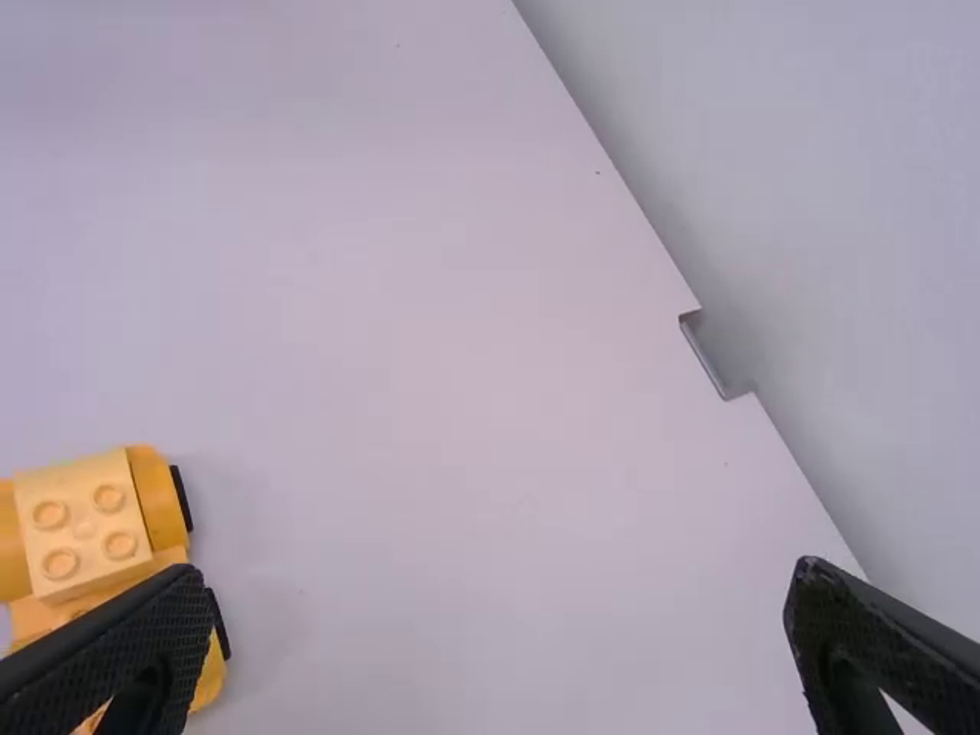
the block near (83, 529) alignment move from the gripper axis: left 5.1 inches / down 2.1 inches
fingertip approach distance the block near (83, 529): 3.0 inches
